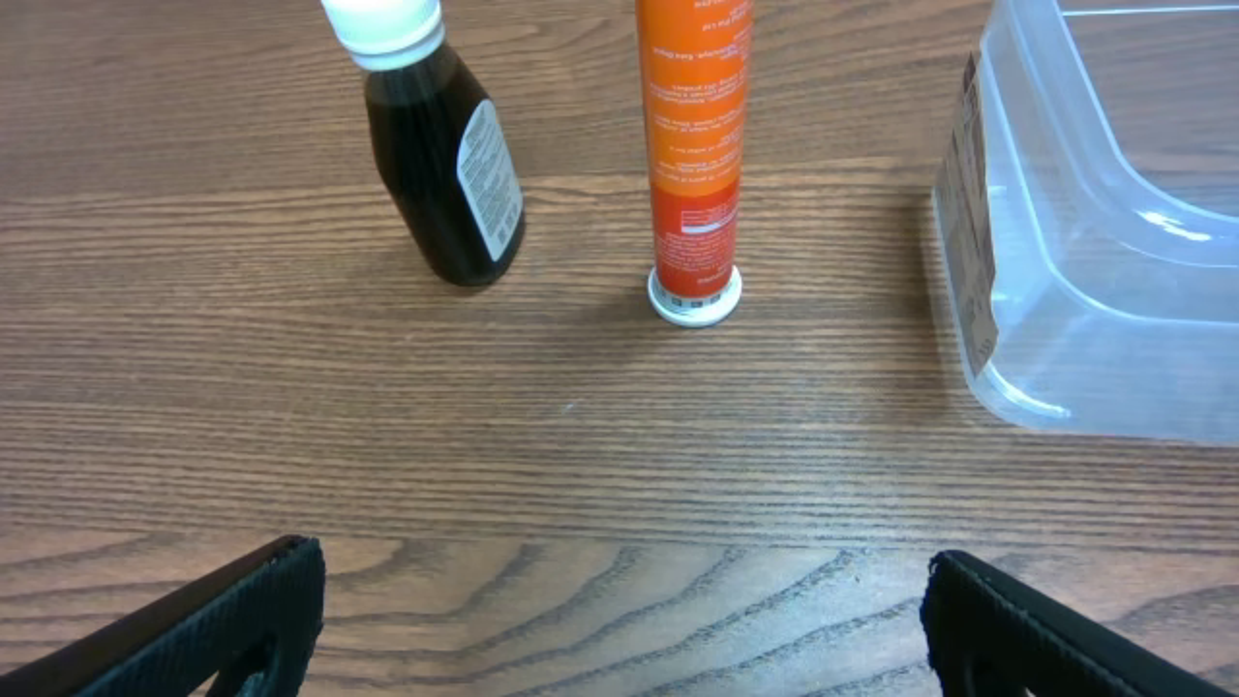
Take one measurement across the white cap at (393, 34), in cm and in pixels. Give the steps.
Actual size ≈ 2.8 cm
Endpoints: (337, 34), (442, 34)
Size in the image = 442 − 337 = 105 px
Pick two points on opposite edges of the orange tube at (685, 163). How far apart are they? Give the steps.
Actual size ≈ 2.5 cm
Endpoints: (649, 163), (740, 163)
Size in the image = 740 − 649 = 91 px
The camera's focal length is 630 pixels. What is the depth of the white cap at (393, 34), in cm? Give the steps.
Distance = focal length × actual size / size in the image = 630 × 2.8 / 105 = 16.8 cm
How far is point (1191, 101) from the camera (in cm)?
26.5
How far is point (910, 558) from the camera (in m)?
0.180
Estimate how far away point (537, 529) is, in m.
0.195
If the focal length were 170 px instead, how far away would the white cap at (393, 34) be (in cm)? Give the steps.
Distance = focal length × actual size / size in the image = 170 × 2.8 / 105 = 4.5 cm
